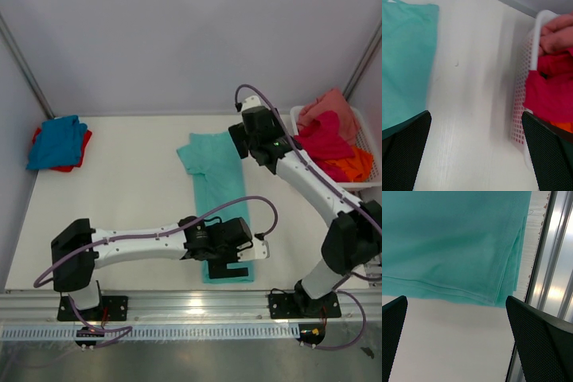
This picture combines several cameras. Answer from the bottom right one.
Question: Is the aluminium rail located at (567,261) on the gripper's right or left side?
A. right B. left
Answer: A

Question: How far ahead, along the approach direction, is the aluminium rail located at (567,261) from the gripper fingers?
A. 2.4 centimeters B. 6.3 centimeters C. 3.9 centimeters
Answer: B

